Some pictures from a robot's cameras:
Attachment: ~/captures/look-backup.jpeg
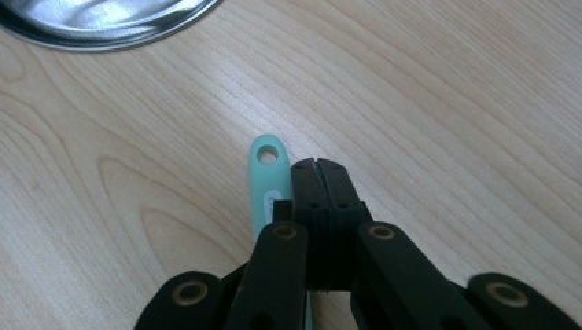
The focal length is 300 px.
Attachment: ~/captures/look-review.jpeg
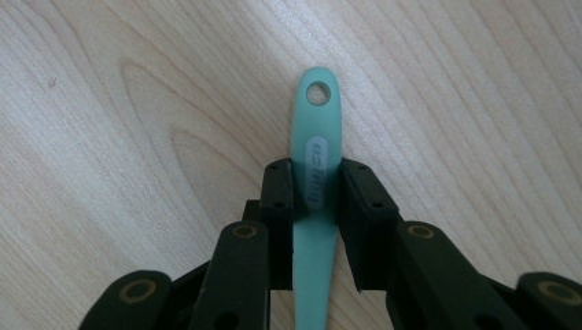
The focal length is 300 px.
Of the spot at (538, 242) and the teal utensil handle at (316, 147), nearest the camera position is the teal utensil handle at (316, 147).
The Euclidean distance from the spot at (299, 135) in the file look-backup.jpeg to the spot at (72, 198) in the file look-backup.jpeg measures 9.3 centimetres.
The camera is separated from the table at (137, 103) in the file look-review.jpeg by 10.4 centimetres.
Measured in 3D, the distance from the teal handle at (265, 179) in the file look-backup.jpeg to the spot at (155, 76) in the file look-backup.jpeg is 7.2 centimetres.
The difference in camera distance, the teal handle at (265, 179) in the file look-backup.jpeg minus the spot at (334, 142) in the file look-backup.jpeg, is -2.4 centimetres.
